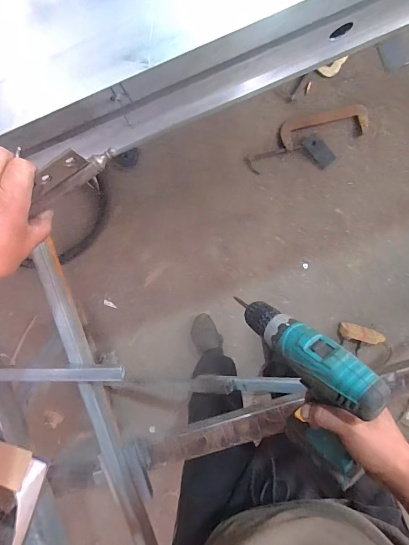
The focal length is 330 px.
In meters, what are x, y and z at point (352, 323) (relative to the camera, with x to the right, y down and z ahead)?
(0.597, 0.204, 1.345)

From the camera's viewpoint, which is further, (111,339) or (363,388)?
(111,339)

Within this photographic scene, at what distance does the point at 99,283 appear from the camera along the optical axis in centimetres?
138.9

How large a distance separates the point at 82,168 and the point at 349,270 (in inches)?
48.14

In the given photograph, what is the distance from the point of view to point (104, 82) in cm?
34.1

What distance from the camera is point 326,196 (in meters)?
1.330

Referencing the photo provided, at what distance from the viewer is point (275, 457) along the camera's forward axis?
1.953ft

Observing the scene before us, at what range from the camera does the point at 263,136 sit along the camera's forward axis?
52.16 inches

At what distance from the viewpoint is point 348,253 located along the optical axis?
1.347m

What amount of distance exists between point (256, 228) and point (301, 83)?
22.22 inches

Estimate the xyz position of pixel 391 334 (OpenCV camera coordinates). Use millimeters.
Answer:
(749, 251, 1341)

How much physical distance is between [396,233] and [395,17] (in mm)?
1061

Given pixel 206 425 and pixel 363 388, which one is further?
pixel 206 425

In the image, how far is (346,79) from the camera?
1257 millimetres

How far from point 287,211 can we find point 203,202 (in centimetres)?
34.4

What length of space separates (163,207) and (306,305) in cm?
70.4

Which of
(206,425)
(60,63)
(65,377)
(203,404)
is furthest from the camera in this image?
(203,404)

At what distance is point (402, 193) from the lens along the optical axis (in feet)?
4.317

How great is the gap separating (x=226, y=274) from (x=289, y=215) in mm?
349

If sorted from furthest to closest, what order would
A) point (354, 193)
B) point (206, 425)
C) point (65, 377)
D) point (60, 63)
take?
point (354, 193) > point (206, 425) > point (65, 377) > point (60, 63)

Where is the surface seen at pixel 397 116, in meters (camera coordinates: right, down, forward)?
(0.732, -0.592, 1.270)

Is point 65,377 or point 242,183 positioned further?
point 242,183

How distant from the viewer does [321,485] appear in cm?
54.9
